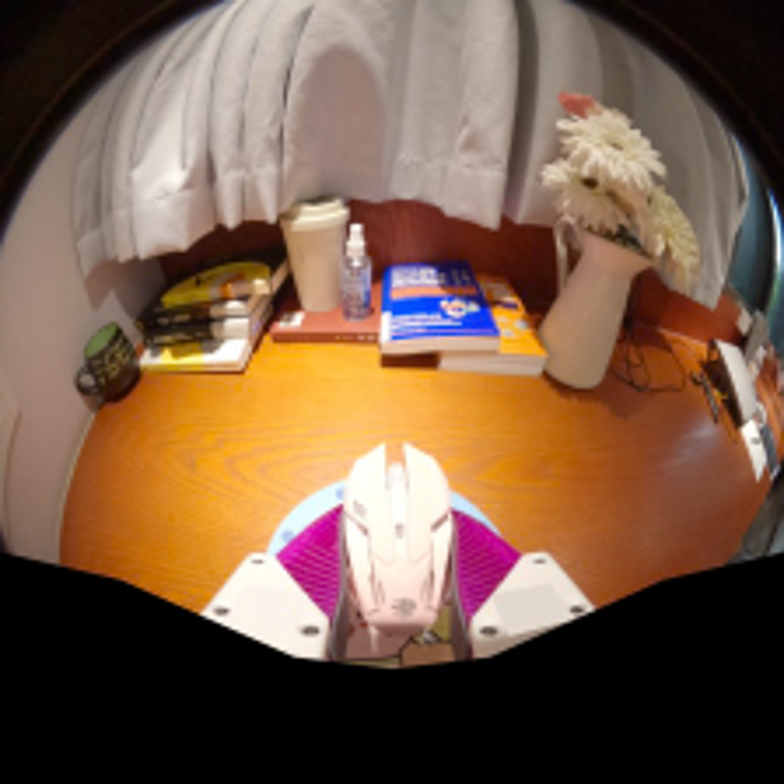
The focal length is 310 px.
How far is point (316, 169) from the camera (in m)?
0.29
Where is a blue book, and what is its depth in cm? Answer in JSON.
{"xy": [435, 306], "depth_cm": 39.8}
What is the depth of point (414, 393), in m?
0.36
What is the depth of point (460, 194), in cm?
28.7
